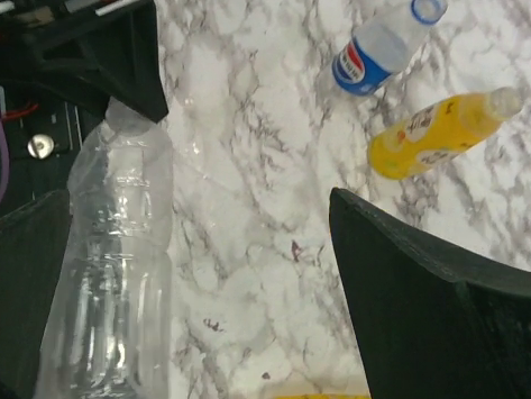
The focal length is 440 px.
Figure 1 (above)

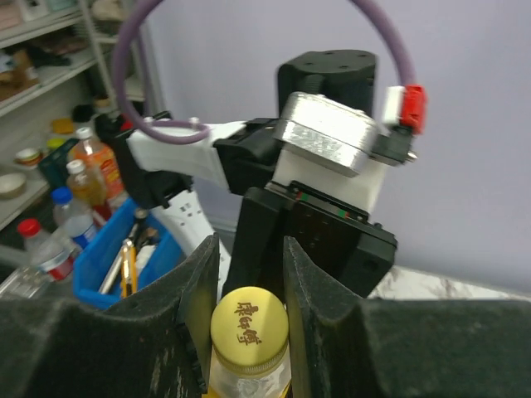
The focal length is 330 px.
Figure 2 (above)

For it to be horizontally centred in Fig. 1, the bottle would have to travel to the left.
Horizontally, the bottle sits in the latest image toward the left.
